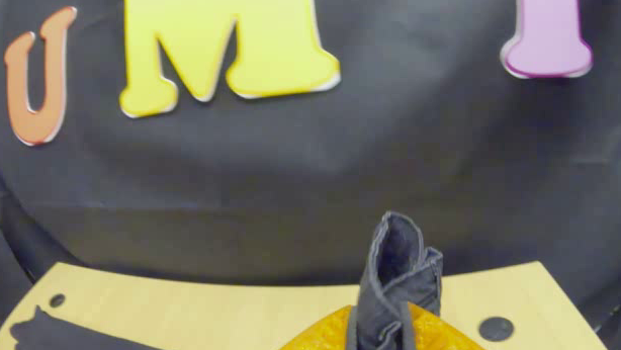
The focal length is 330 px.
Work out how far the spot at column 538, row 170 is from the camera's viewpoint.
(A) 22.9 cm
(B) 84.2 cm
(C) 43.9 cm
(C)
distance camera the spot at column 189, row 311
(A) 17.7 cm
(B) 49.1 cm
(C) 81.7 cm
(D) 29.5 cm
(B)
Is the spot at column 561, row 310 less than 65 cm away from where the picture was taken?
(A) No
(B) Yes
(B)
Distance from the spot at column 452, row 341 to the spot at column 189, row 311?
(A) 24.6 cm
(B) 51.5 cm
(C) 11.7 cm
(B)
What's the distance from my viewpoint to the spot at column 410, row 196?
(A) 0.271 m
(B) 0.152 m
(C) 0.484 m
(C)
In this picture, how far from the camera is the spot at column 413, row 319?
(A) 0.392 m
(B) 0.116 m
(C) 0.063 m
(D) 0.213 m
(B)
